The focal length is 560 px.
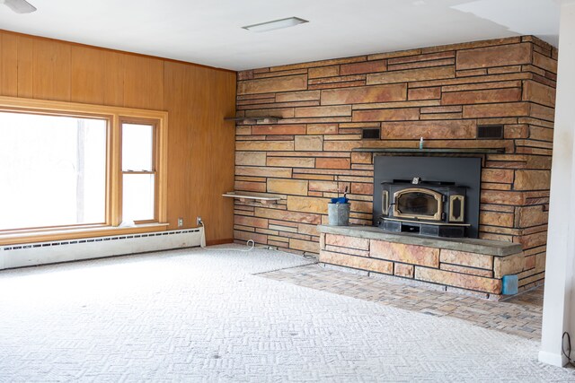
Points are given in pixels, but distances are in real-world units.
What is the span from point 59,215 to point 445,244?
14.1 feet

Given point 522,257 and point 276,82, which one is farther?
point 276,82

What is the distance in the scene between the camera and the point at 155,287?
5.29 meters

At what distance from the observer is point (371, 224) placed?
6555 mm

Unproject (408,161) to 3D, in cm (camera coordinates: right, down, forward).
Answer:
(133, -33, 612)

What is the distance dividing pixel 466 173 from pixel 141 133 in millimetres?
3985

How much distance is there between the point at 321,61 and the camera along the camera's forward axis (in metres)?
7.03

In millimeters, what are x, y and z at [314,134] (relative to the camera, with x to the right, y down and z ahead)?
(350, -735, 7133)

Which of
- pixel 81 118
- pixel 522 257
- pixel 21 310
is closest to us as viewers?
pixel 21 310

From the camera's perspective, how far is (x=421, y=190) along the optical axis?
19.2ft

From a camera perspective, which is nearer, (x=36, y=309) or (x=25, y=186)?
(x=36, y=309)

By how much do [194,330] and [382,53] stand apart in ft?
13.0

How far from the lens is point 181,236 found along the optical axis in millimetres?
7473

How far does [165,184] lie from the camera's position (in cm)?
725

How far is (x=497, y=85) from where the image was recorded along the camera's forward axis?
553cm

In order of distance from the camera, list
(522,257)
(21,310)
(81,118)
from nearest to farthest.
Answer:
1. (21,310)
2. (522,257)
3. (81,118)

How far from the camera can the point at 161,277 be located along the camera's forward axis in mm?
5719

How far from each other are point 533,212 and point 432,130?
1.31m

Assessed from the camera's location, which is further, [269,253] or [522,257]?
[269,253]

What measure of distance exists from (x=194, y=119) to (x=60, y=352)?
4.50 metres

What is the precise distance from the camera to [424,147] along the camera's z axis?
19.8 feet

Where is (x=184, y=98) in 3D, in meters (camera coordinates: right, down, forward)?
(-1.37, -1.24, 7.42)

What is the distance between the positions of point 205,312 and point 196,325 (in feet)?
1.12
